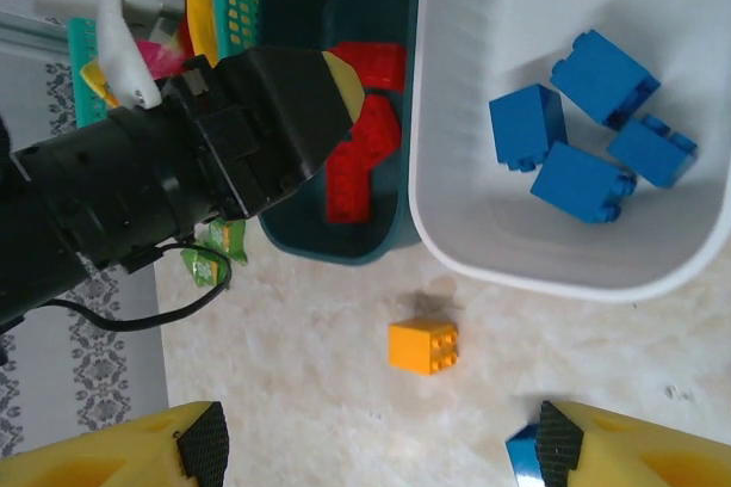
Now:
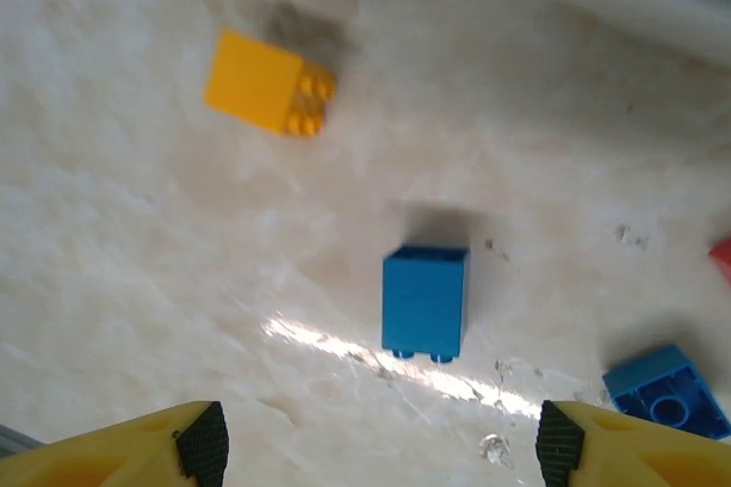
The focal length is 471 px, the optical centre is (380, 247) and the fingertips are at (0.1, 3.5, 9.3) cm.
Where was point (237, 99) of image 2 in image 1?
[404, 359]
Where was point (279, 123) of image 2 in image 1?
[428, 368]
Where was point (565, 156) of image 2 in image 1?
[608, 345]
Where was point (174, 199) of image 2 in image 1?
[392, 415]
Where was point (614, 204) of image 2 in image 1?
[656, 372]
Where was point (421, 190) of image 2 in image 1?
[526, 384]
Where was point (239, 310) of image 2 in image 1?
[444, 484]
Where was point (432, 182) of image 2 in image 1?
[531, 378]
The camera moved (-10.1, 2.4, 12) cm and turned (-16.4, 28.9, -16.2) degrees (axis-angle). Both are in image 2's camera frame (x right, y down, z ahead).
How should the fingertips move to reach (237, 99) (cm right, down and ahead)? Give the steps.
Match in image 1: (404, 359)
Lens distortion: small
Without the rotation = (404, 359) rotated by (16.4, -28.9, 16.2) degrees = (138, 192)
Shift in x = 138 − 237 = -99 px
Pixels from centre = 138 − 380 = -242 px
Depth = (focal length × move right − pixels from centre × move ahead) ÷ shift = (471 × (-10.1) − (-242) × 12) ÷ (-99) = (-4757.1 − (-2904)) ÷ (-99) = -1853.1 ÷ (-99) = 18.7 cm
Right of the camera = (x − centre x) × depth ÷ focal length = (237 − 380) × 18.7 ÷ 471 = -5.7 cm
Down from the camera = (y − centre y) × depth ÷ focal length = (99 − 247) × 18.7 ÷ 471 = -5.9 cm
From the fingertips = (right, down, depth) − fingertips = (-5.7, -5.9, 18.7) − (0.1, 3.5, 9.3) = (-5.8, -9.4, 9.4) cm
Between the fingers? no
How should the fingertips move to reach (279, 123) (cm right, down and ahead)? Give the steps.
Match in image 1: (428, 368)
Lens distortion: small
Without the rotation = (428, 368) rotated by (16.4, -28.9, 16.2) degrees = (164, 207)
Shift in x = 164 − 279 = -115 px
Pixels from centre = 164 − 380 = -216 px
Depth = (focal length × move right − pixels from centre × move ahead) ÷ shift = (471 × (-10.1) − (-216) × 12) ÷ (-115) = (-4757.1 − (-2592)) ÷ (-115) = -2165.1 ÷ (-115) = 18.8 cm
Right of the camera = (x − centre x) × depth ÷ focal length = (279 − 380) × 18.8 ÷ 471 = -4.0 cm
Down from the camera = (y − centre y) × depth ÷ focal length = (123 − 247) × 18.8 ÷ 471 = -4.9 cm
From the fingertips = (right, down, depth) − fingertips = (-4.0, -4.9, 18.8) − (0.1, 3.5, 9.3) = (-4.1, -8.4, 9.5) cm
Between the fingers? no
